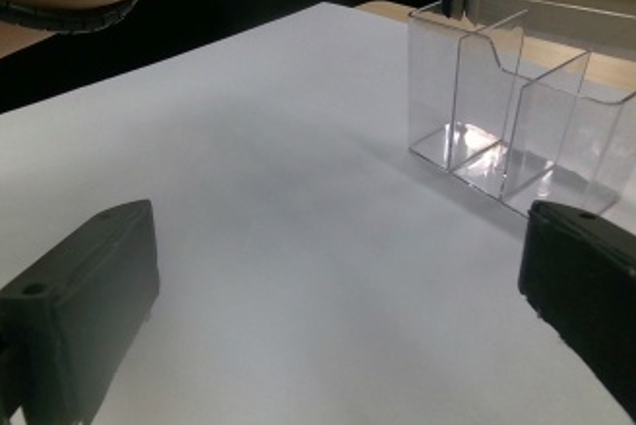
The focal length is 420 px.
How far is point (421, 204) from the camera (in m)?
0.27
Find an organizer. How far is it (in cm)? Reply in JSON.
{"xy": [524, 92], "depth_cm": 20.9}
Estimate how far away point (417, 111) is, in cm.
28.9
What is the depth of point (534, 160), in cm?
22.4
